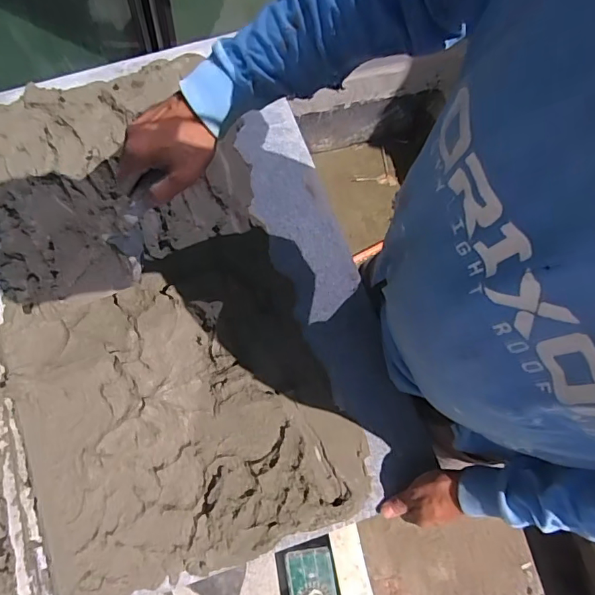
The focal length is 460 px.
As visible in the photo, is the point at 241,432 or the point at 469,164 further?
the point at 241,432

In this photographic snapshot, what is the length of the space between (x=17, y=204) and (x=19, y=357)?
22.8cm

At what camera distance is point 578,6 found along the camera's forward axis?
20.5 centimetres

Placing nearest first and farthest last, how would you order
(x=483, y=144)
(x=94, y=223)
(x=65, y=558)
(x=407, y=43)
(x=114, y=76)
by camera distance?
1. (x=483, y=144)
2. (x=407, y=43)
3. (x=65, y=558)
4. (x=94, y=223)
5. (x=114, y=76)

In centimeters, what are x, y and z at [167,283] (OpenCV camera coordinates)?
(-18.7, -1.8, 63.5)

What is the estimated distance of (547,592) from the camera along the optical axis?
1345mm

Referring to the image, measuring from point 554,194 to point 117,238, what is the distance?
44.5 centimetres

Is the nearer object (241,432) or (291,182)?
(241,432)

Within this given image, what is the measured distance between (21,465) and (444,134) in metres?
0.64

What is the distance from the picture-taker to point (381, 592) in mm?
1259

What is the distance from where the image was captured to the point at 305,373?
2.021ft

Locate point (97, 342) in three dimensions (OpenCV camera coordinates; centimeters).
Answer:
(-27.9, 6.2, 60.4)

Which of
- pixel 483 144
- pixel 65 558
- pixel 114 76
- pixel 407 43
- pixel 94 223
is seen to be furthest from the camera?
pixel 114 76

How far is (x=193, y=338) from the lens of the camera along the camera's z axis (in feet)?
2.03

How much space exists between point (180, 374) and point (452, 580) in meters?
1.16

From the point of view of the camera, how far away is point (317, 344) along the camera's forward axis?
64.0cm

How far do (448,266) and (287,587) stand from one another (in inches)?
19.34

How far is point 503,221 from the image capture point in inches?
10.47

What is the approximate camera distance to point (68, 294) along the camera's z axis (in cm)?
48.5

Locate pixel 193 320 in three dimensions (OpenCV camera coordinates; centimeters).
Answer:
(-14.8, 3.3, 62.7)

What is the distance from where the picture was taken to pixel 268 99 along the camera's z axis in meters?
0.46

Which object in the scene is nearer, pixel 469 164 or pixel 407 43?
pixel 469 164

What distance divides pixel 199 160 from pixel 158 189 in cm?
5.1
